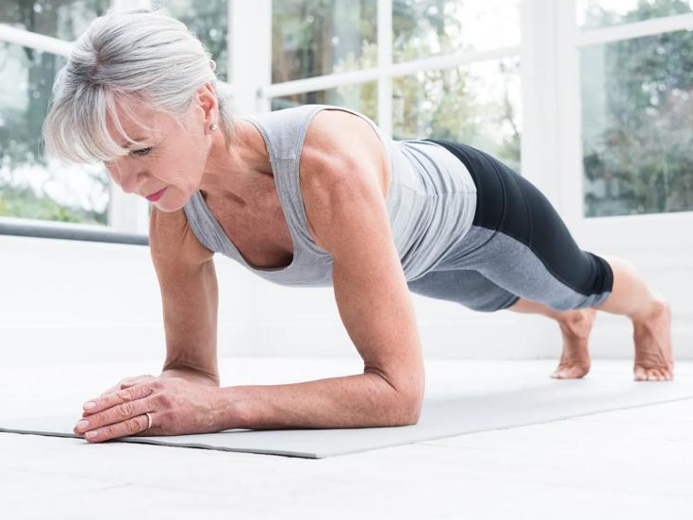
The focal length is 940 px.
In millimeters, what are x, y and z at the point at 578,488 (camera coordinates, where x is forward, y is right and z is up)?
(1067, 262, -257)

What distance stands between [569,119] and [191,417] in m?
3.53

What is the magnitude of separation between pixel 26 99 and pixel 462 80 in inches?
84.2

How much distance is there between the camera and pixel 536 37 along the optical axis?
464 centimetres

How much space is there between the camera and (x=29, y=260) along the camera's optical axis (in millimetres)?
4181

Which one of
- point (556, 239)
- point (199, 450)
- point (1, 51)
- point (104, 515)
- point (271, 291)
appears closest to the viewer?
point (104, 515)

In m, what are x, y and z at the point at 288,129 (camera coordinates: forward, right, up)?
(1.67, -0.10, 0.23)

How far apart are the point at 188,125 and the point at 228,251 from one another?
1.34 feet

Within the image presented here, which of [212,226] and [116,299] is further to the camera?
[116,299]

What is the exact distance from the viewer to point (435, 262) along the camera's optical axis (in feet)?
6.96

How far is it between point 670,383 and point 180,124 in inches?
69.7

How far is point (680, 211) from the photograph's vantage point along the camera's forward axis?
435 centimetres

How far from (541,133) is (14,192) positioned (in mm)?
2525

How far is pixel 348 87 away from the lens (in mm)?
5199

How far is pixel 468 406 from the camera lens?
2.07 metres

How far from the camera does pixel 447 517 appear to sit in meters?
0.91

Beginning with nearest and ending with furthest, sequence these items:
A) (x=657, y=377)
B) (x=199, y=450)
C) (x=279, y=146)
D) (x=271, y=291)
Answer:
(x=199, y=450) < (x=279, y=146) < (x=657, y=377) < (x=271, y=291)

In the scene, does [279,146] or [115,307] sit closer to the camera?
[279,146]

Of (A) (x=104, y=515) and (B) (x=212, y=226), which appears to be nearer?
(A) (x=104, y=515)

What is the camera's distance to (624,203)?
4.49 meters

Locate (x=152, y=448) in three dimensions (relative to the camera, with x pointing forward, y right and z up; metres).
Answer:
(1.37, -0.28, -0.28)

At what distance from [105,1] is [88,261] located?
145 cm

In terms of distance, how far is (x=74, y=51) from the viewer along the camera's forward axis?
146 centimetres
